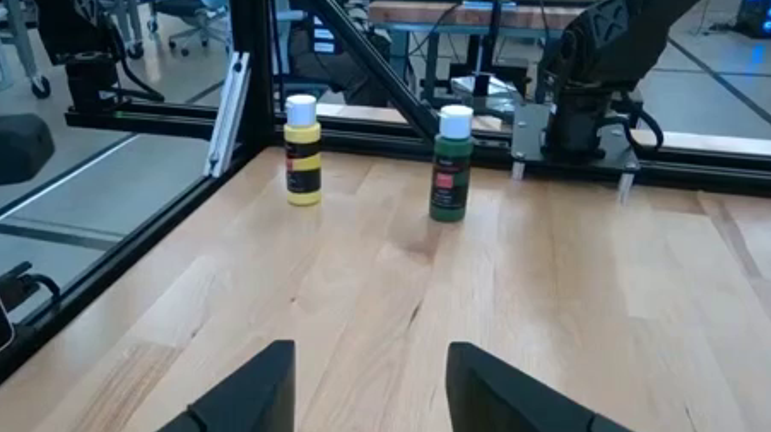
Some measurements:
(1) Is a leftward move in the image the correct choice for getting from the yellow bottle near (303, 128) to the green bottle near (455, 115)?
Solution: No
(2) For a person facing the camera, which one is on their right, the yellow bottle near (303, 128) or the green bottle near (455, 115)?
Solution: The yellow bottle
